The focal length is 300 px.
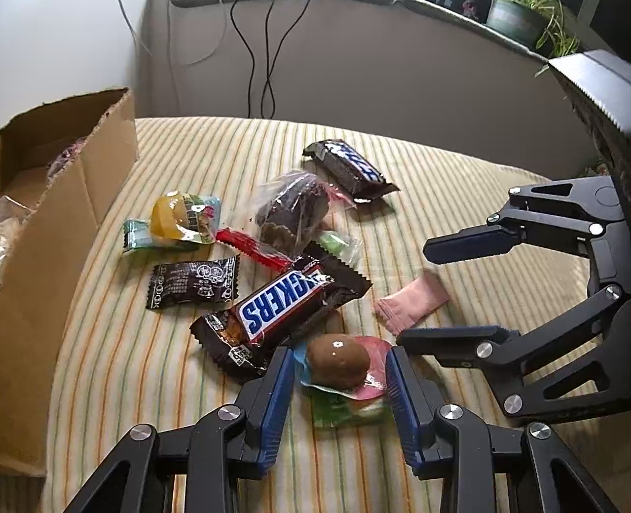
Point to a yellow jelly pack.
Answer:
(181, 218)

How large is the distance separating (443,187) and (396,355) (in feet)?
0.661

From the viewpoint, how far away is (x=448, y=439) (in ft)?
0.208

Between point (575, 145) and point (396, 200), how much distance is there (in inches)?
31.57

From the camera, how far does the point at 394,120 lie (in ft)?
1.917

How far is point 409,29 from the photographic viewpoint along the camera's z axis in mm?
437

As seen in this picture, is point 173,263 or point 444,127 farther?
point 444,127

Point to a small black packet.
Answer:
[193,282]

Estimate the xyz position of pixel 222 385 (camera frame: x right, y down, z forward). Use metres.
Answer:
(-0.040, 0.054, 0.117)

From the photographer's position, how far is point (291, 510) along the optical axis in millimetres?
85

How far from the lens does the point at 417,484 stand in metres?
0.097

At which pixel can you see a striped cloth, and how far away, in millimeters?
[149,374], 113 millimeters

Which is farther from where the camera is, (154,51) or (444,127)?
(444,127)

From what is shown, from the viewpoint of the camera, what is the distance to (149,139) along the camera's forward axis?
0.241 metres

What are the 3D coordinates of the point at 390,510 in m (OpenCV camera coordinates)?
(0.028, 0.102, 0.088)

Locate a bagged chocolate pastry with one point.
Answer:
[292, 211]

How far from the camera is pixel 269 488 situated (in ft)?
0.297

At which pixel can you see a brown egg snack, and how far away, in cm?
[339, 359], 11.1 cm

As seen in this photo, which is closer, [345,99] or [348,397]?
[348,397]

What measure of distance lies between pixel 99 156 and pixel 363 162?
185 mm

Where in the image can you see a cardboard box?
(25,265)

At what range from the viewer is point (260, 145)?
0.816 feet

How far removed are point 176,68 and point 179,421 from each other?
2.074ft
